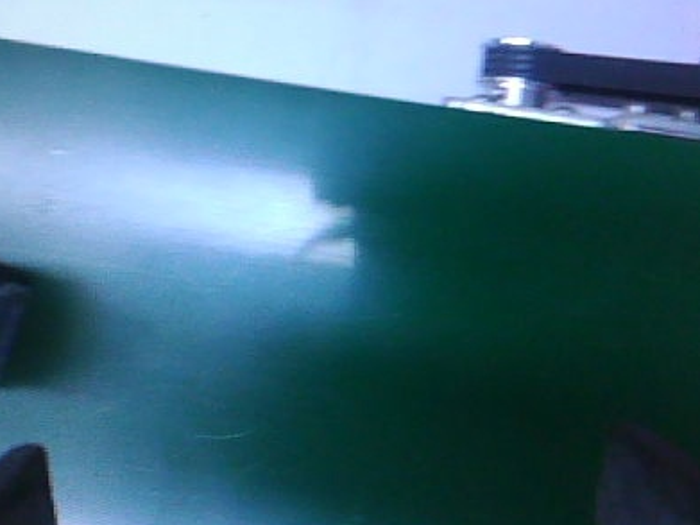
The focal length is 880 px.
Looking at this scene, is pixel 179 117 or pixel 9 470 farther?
pixel 179 117

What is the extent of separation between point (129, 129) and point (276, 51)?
0.085m

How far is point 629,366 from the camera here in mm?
261

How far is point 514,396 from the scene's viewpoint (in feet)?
0.863

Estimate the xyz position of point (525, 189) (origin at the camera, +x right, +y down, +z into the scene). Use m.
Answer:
(0.051, -0.021, 0.259)

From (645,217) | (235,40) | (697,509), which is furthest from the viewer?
(235,40)

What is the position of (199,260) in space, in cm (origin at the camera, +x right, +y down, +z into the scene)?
(-4.5, -0.1, 26.4)

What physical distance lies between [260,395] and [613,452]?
6.53 inches

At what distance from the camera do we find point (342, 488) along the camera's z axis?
10.49 inches

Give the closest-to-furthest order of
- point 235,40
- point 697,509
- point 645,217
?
1. point 697,509
2. point 645,217
3. point 235,40

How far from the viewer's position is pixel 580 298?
26.0 centimetres

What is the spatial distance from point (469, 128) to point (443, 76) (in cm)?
7.4

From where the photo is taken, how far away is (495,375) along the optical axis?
263 millimetres

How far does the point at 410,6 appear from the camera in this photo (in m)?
0.326

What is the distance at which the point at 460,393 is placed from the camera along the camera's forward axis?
264 millimetres

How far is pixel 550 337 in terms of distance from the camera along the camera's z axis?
0.858 feet

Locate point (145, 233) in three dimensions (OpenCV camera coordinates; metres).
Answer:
(-0.062, -0.009, 0.264)

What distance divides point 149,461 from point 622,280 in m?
0.151

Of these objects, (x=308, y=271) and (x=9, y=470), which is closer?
(x=9, y=470)

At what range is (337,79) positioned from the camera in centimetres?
32.7

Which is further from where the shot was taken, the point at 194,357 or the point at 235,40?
the point at 235,40

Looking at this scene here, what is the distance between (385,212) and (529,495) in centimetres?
9.4
